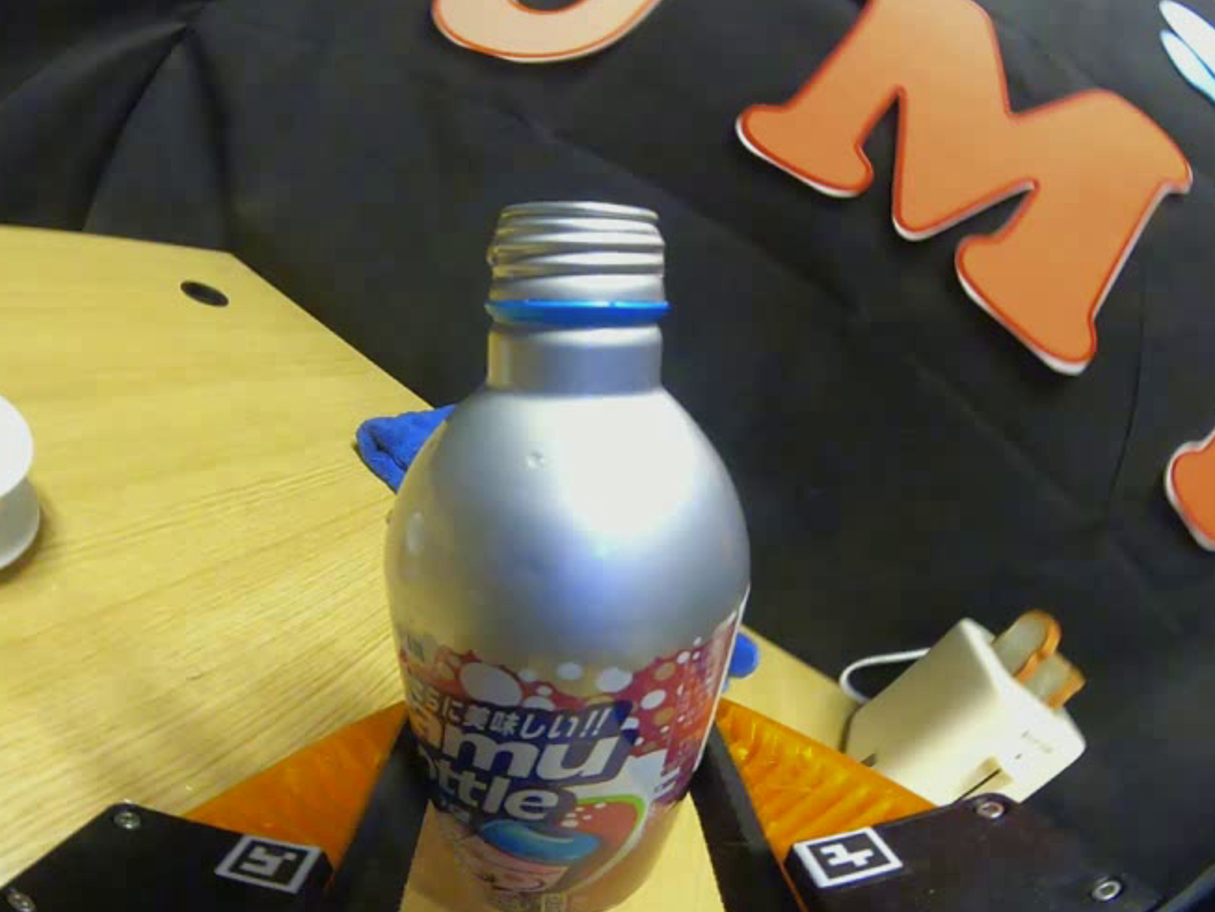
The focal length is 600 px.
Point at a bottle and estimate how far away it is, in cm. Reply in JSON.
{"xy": [564, 525], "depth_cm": 7.8}
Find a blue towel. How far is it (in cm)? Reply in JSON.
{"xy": [389, 438], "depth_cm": 45.8}
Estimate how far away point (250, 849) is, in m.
0.061
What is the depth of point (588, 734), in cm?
8.2
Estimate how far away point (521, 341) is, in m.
0.085
